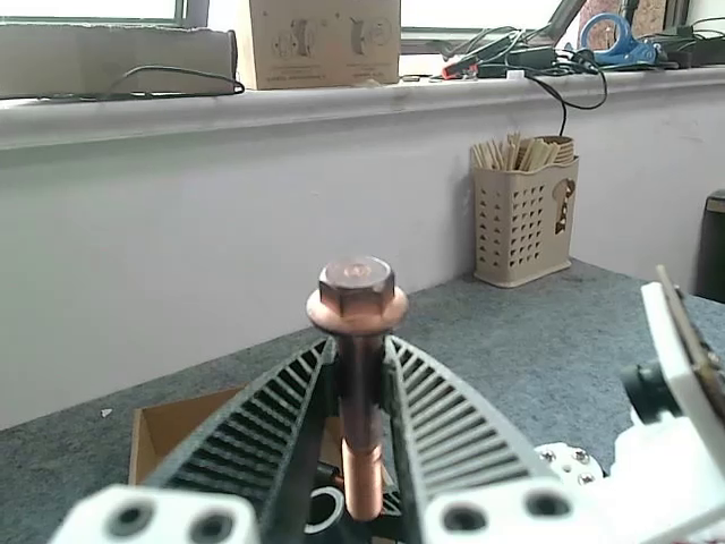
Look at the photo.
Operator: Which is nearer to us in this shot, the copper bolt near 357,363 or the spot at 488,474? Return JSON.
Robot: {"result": "spot at 488,474"}
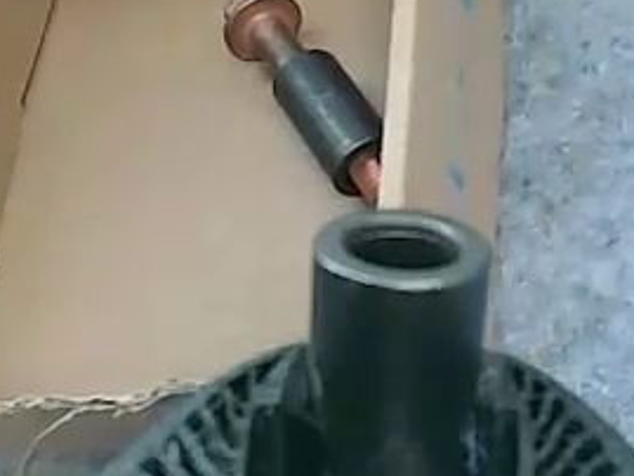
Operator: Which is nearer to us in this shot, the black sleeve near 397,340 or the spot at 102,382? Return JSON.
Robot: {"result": "black sleeve near 397,340"}
